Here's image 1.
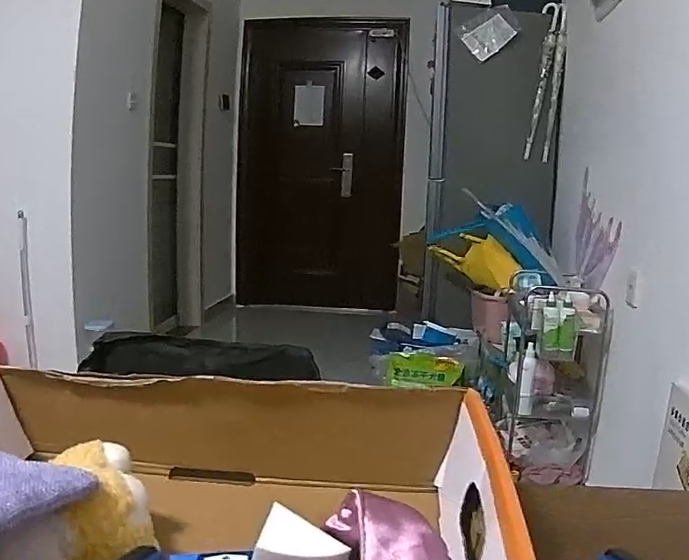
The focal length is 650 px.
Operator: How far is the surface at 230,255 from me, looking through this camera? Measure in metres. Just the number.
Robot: 4.74
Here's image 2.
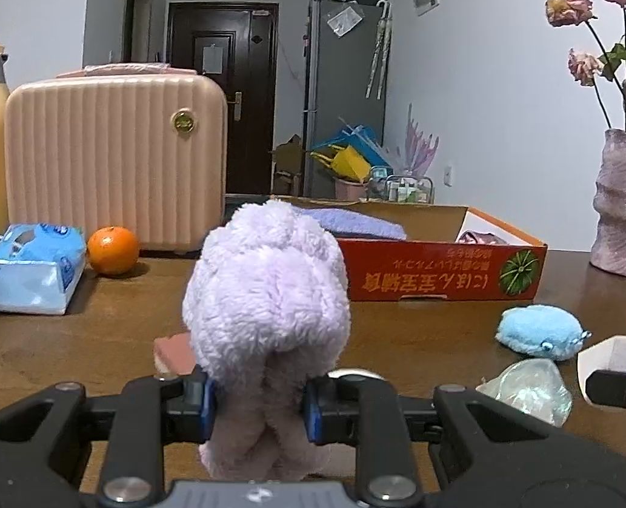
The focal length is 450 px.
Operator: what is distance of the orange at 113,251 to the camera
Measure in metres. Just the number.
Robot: 0.48
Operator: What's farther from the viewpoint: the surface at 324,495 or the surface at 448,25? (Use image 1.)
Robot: surface at 448,25
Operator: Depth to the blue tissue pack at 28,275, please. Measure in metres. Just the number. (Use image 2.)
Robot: 0.37
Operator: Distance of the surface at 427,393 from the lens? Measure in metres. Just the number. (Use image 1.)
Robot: 0.39
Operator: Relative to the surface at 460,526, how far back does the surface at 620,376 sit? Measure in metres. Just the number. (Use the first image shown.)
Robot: 1.33
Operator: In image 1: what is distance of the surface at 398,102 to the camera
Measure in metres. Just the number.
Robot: 4.51
